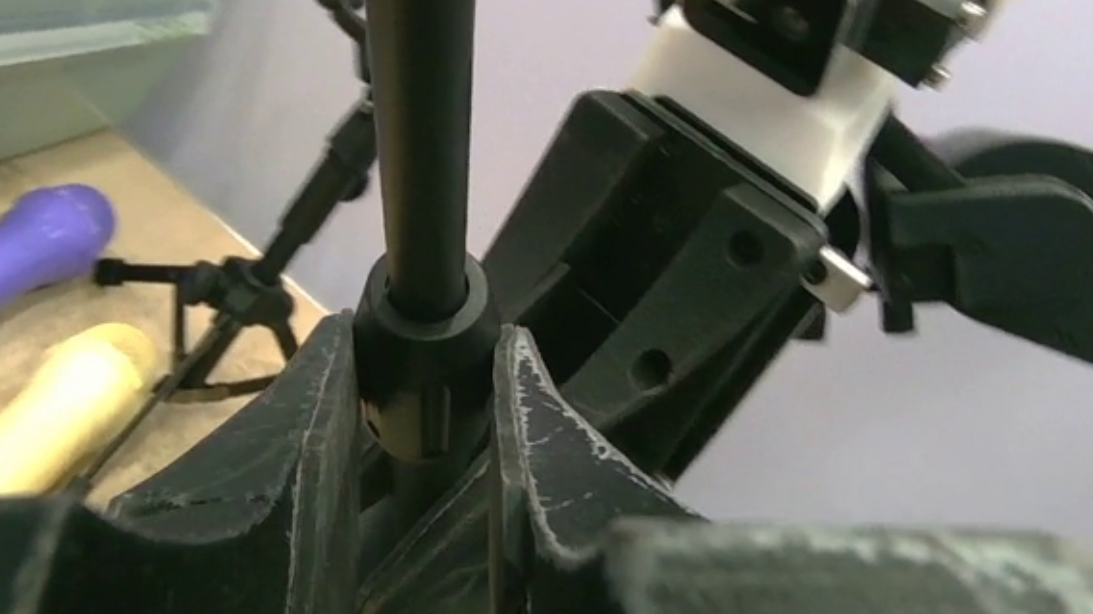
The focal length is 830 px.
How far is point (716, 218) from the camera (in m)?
0.180
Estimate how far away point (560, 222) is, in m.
0.197
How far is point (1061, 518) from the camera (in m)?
0.550
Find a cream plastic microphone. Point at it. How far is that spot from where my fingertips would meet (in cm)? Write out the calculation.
Where the fingertips would meet: at (434, 340), depth ≈ 14.8 cm
Cream plastic microphone: at (66, 414), depth ≈ 33.0 cm
Ahead = object depth - fingertip depth = 33.0 - 14.8 = 18.2 cm
Right of the fingertips ≈ -15.7 cm
Down from the fingertips ≈ 6.1 cm
Distance = sqrt(ahead^2 + right^2 + down^2) = sqrt(18.2^2 + (-15.7)^2 + 6.1^2) = 24.8 cm
